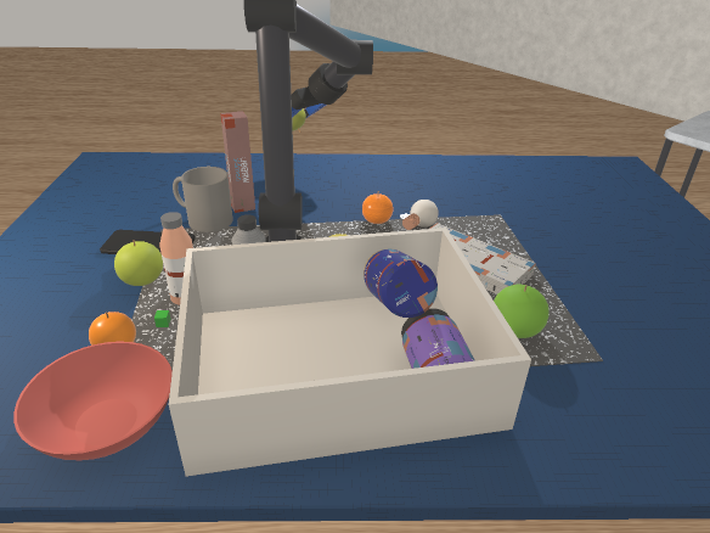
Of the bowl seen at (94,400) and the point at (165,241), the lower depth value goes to the bowl seen at (94,400).
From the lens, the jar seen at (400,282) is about 73.2 centimetres away.
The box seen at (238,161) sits 108.6 centimetres from the camera.
